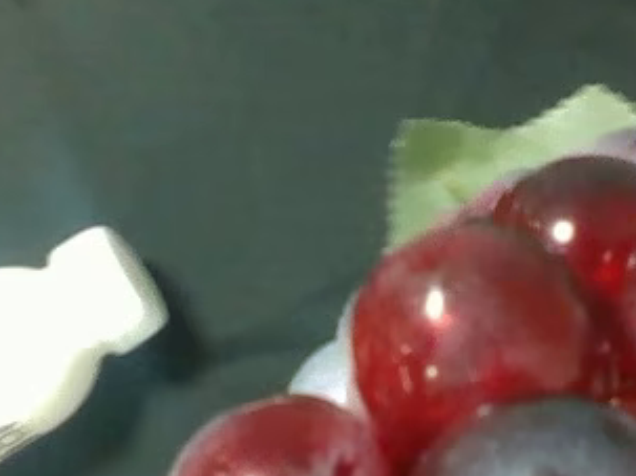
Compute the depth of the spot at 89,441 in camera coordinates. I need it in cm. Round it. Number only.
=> 45
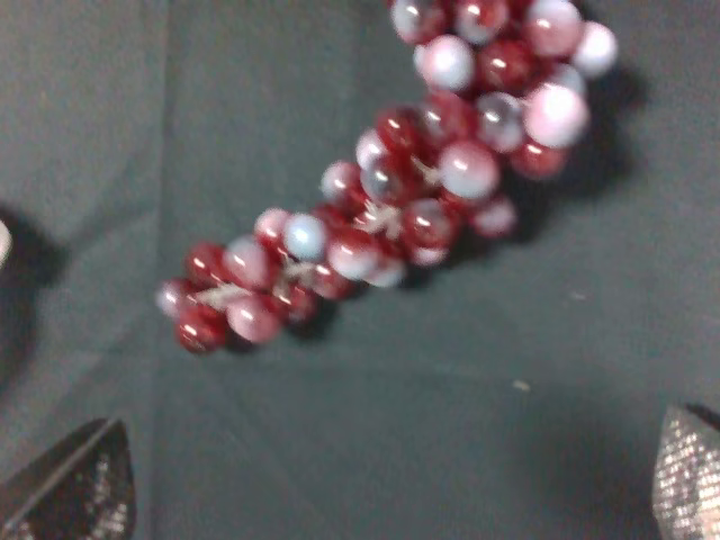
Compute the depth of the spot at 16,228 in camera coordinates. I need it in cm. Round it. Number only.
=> 31
